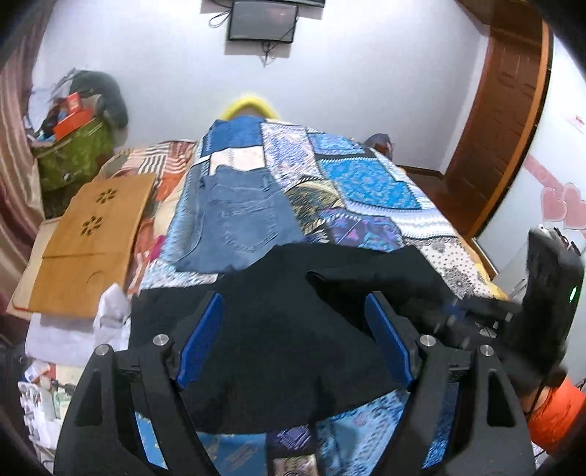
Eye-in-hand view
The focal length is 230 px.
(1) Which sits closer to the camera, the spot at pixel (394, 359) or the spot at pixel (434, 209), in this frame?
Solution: the spot at pixel (394, 359)
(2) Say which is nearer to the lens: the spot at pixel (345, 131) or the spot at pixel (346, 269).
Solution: the spot at pixel (346, 269)
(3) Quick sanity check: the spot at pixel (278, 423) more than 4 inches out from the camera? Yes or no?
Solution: yes
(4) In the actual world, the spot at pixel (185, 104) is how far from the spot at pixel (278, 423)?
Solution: ~62.9 inches
